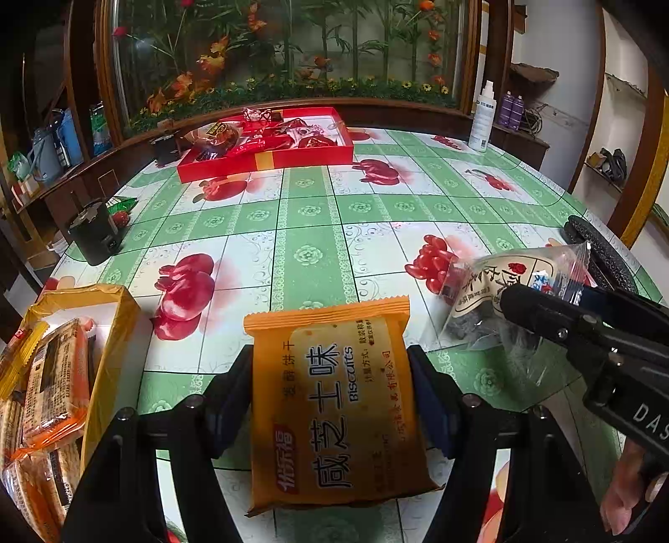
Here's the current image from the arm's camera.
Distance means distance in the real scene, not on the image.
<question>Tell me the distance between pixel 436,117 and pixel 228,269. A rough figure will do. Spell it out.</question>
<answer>One hundred thirty-one centimetres</answer>
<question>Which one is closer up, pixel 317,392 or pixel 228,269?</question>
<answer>Pixel 317,392</answer>
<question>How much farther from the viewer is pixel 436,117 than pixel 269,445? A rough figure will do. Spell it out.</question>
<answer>Ninety-four centimetres</answer>
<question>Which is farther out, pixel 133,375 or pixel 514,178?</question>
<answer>Pixel 514,178</answer>
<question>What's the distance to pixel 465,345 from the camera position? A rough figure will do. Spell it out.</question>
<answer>Fifteen centimetres</answer>
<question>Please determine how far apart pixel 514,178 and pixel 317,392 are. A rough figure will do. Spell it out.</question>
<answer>Fifty-one centimetres</answer>
